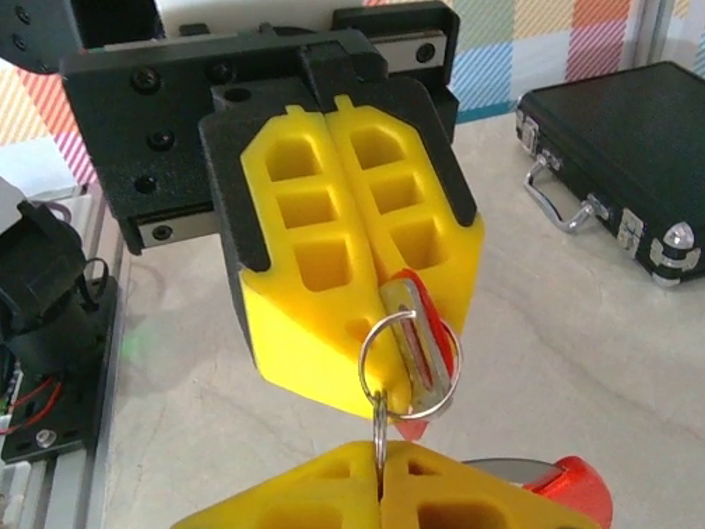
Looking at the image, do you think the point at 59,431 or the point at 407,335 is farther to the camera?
the point at 59,431

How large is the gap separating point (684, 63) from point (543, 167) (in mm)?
332

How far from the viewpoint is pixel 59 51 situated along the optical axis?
202 mm

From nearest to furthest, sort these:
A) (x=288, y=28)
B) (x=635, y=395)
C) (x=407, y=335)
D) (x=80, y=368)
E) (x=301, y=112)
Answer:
1. (x=407, y=335)
2. (x=301, y=112)
3. (x=288, y=28)
4. (x=635, y=395)
5. (x=80, y=368)

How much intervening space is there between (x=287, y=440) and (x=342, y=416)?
4.4 cm

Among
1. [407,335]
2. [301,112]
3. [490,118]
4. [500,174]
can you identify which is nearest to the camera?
[407,335]

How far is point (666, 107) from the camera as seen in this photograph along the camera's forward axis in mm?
569

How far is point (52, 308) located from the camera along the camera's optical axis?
0.430m

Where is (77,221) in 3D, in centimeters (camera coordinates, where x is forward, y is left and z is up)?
(67.0, 33.0, 5.1)

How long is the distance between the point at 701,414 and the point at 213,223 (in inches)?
14.94

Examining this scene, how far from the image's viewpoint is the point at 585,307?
0.465 meters

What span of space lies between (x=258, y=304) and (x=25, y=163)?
0.726 m

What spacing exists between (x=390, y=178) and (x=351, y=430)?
324 mm

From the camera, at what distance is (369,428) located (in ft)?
1.326

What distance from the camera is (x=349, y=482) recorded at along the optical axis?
0.248 ft

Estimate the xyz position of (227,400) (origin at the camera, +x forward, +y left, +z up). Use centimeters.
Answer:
(44.2, 10.0, -10.9)

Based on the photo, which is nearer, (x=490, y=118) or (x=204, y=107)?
(x=204, y=107)

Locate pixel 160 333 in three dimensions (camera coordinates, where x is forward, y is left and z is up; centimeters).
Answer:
(50.9, 17.6, -6.4)

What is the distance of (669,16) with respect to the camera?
2.419 ft

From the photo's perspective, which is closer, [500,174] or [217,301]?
[217,301]

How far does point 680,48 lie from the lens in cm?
73.7

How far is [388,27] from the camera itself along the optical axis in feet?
0.491

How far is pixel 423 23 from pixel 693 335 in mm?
395
